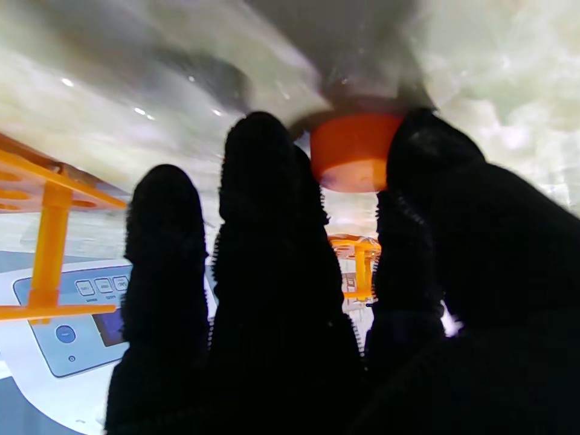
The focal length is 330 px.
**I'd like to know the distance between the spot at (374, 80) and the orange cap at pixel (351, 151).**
0.021 m

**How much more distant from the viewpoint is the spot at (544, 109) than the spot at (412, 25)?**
0.026 m

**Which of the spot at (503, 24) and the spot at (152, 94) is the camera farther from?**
the spot at (152, 94)

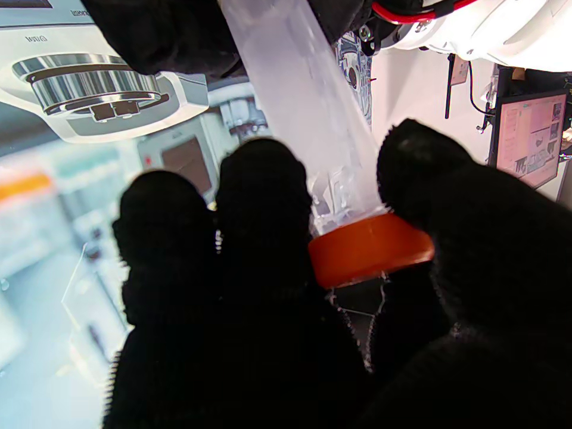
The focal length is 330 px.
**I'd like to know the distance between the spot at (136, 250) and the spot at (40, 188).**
0.624 m

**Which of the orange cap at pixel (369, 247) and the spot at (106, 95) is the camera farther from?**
the spot at (106, 95)

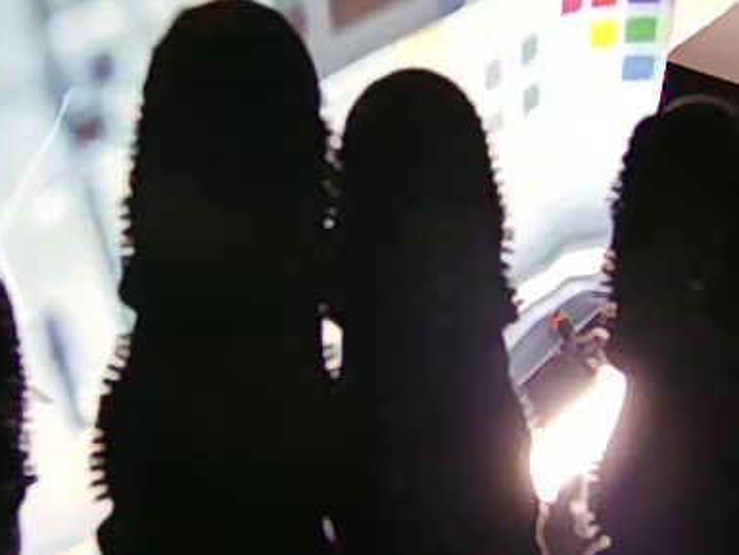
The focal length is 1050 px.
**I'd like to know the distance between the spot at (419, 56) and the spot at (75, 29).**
0.435 m

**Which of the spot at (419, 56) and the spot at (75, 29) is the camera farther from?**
the spot at (419, 56)

